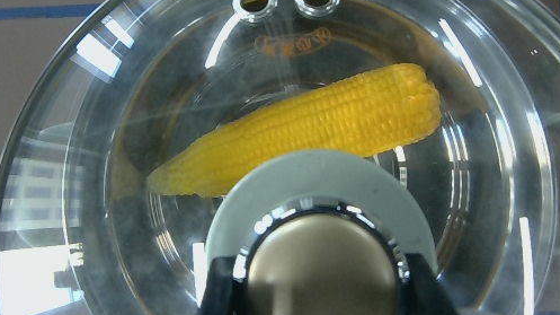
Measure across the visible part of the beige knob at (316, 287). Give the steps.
Actual span ≈ 4.0 cm
Opposite edges: (247, 287), (399, 287)
Apparent span = 399 − 247 = 152 px
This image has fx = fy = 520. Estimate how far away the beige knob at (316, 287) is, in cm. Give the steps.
Depth = focal length × actual span ÷ apparent span = 520 × 4.0 ÷ 152 = 13.7 cm
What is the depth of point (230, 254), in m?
0.159
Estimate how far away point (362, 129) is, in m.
0.267
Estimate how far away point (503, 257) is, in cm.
22.1
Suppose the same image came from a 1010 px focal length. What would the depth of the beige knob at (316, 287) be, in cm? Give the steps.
Depth = focal length × actual span ÷ apparent span = 1010 × 4.0 ÷ 152 = 26.6 cm
